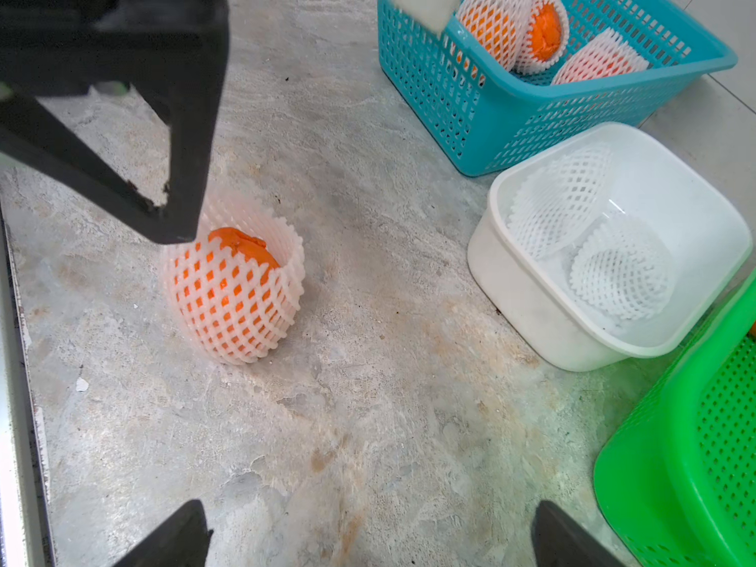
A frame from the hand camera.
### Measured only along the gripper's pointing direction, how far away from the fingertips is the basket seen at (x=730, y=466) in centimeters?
13.1 cm

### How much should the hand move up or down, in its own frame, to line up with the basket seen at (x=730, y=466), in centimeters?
down by 12.5 cm

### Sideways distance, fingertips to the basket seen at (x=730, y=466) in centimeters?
right by 28.6 cm

